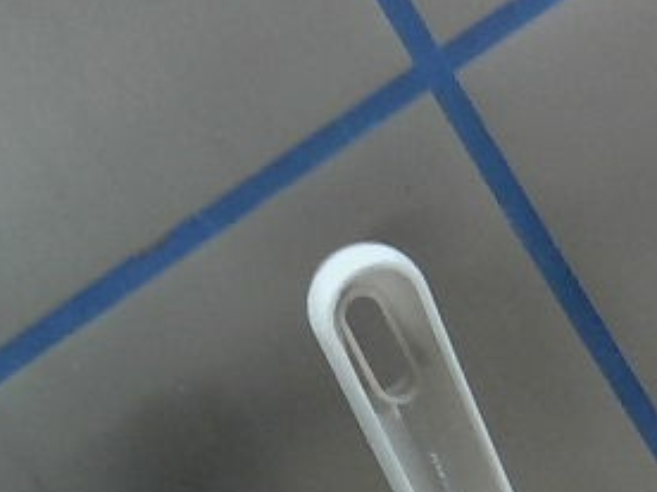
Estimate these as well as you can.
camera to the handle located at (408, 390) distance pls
About 388 mm.
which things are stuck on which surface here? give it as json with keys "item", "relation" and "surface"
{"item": "tape strips", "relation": "on", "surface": "gray surface"}
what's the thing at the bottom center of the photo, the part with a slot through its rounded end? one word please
handle
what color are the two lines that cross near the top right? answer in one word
blue
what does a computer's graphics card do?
it handles the work of drawing images and video so they can be shown on the screen.
